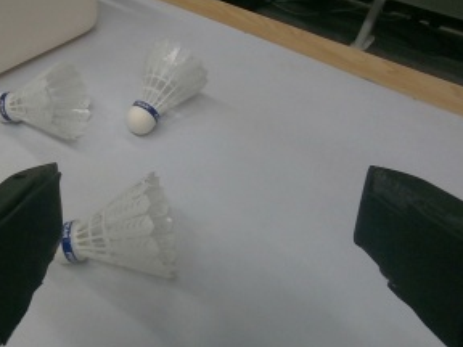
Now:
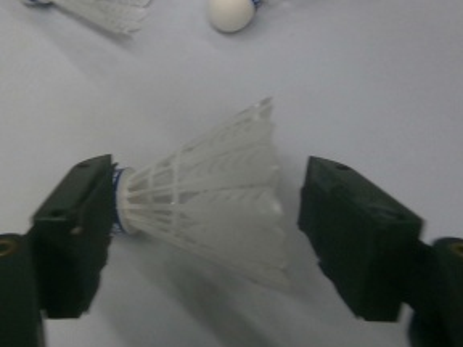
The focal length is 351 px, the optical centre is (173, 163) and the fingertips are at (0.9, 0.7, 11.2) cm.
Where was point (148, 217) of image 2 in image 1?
[89, 246]
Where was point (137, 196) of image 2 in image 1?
[82, 234]
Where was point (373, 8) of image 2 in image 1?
[232, 115]
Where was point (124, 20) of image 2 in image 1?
[72, 130]
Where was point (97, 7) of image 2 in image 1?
[53, 122]
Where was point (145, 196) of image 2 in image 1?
[87, 233]
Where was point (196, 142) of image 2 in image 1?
[115, 199]
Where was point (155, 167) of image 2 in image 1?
[92, 216]
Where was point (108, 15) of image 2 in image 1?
[61, 127]
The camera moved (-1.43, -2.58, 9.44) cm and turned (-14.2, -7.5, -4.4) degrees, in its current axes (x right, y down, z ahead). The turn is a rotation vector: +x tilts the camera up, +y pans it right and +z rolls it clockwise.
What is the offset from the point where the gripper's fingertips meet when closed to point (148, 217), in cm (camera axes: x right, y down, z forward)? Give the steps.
In image 1: (89, 246)
Lens distortion: small
With the camera's turn undone = (89, 246) rotated by (14.2, 7.5, 4.4) degrees = (135, 152)
Shift in y = 152 − 217 = -65 px
Pixels from centre = 152 − 163 = -11 px
Depth = (focal length × move down − pixels from centre × move ahead) ÷ shift = (351 × (-2.58) − (-11) × 9.44) ÷ (-65) = (-905.58 − (-103.84)) ÷ (-65) = -801.74 ÷ (-65) = 12.3 cm
Right of the camera = (x − centre x) × depth ÷ focal length = (148 − 173) × 12.3 ÷ 351 = -0.9 cm
Down from the camera = (y − centre y) × depth ÷ focal length = (217 − 163) × 12.3 ÷ 351 = 1.9 cm
Offset = (right, down, depth) − fingertips = (-0.9, 1.9, 12.3) − (0.9, 0.7, 11.2) = (-1.8, 1.2, 1.1) cm
Between the fingers? maybe
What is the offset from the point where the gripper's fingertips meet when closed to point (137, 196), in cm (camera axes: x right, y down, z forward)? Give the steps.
In image 1: (82, 234)
Lens distortion: small
With the camera's turn undone = (82, 234) rotated by (14.2, 7.5, 4.4) degrees = (129, 140)
Shift in y = 140 − 196 = -56 px
Pixels from centre = 140 − 163 = -23 px
Depth = (focal length × move down − pixels from centre × move ahead) ÷ shift = (351 × (-2.58) − (-23) × 9.44) ÷ (-56) = (-905.58 − (-217.12)) ÷ (-56) = -688.46 ÷ (-56) = 12.3 cm
Right of the camera = (x − centre x) × depth ÷ focal length = (137 − 173) × 12.3 ÷ 351 = -1.3 cm
Down from the camera = (y − centre y) × depth ÷ focal length = (196 − 163) × 12.3 ÷ 351 = 1.2 cm
Offset = (right, down, depth) − fingertips = (-1.3, 1.2, 12.3) − (0.9, 0.7, 11.2) = (-2.2, 0.5, 1.1) cm
Between the fingers? maybe
